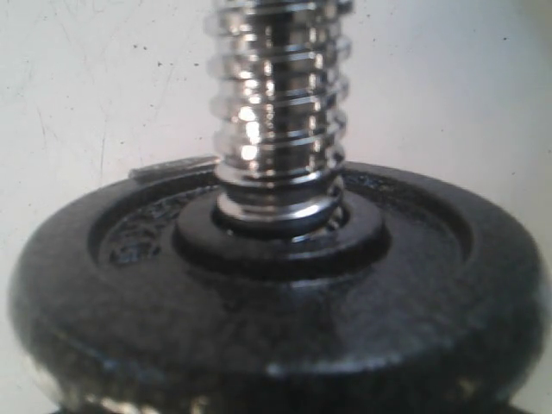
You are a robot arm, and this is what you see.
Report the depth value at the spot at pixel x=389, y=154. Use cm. 17.4 centimeters
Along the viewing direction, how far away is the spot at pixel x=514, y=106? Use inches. 6.8 inches
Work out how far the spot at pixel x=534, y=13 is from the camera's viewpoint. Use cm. 16.9 centimeters
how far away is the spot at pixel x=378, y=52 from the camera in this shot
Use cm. 16.8 centimeters
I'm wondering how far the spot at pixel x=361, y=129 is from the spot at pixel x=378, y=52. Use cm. 3.1 centimeters
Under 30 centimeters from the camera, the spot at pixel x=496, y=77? yes
